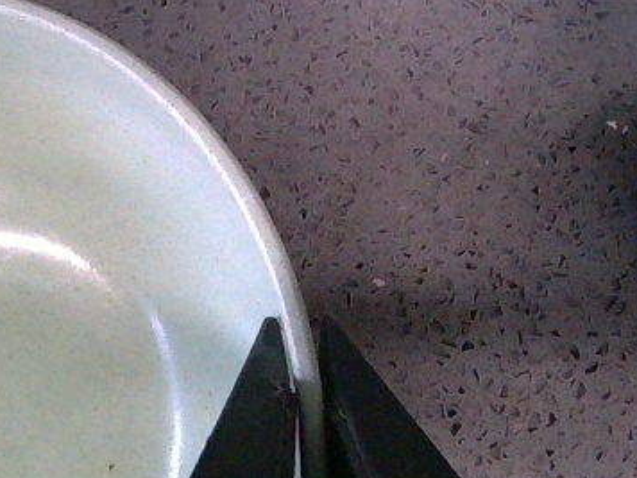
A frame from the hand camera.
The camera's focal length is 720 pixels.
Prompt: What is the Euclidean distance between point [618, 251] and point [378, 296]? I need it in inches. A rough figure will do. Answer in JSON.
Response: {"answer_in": 2}

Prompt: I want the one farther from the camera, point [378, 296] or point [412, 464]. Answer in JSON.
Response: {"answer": "point [378, 296]"}

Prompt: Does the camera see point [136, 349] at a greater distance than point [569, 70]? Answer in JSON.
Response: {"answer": false}

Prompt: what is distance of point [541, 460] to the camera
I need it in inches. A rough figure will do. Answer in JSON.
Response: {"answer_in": 6}

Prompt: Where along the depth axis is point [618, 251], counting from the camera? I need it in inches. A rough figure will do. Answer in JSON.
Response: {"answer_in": 6}

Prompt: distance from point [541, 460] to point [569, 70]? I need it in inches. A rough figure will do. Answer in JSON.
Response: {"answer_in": 3}

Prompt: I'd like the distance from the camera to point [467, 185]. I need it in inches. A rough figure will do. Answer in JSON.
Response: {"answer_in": 6}

